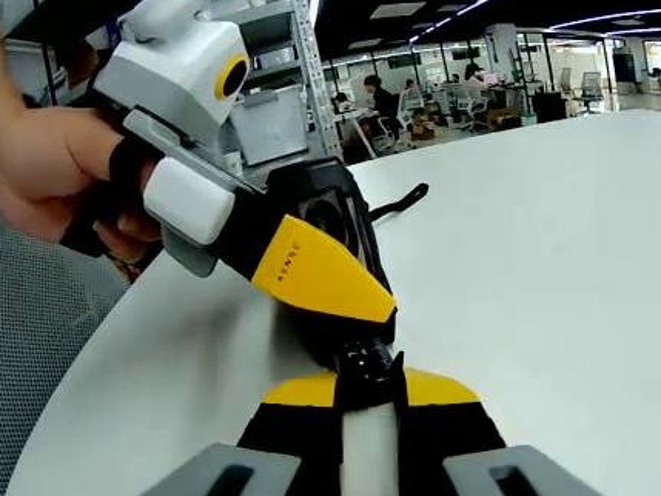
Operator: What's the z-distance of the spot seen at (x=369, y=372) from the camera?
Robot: 0.116 m.
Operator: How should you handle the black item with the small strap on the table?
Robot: Grip it firmly but gently by its body, and keep its strap from snagging as you lift it.
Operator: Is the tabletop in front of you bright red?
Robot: No, it's white.
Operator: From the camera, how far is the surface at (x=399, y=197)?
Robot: 0.339 m.
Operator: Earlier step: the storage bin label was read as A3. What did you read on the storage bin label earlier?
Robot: The storage bin label read A3.
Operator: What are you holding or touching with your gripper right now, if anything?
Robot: The tips of your gripper appear to be closed on the end of a black object lying on the white table.
